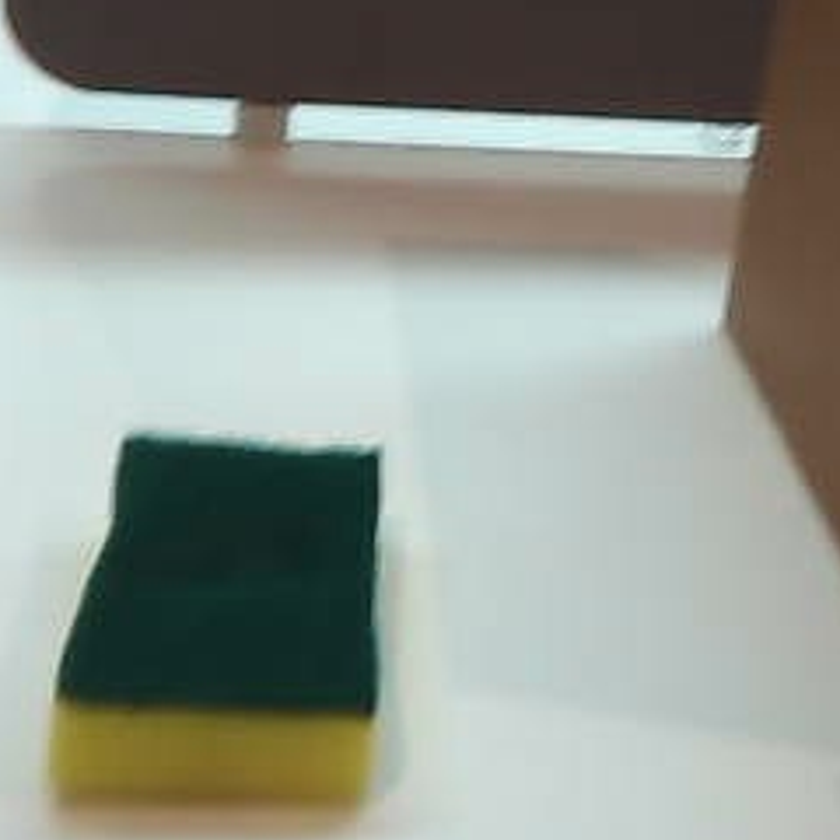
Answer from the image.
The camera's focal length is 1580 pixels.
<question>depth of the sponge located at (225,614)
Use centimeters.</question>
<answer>37 cm</answer>
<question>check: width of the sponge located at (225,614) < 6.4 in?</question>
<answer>yes</answer>
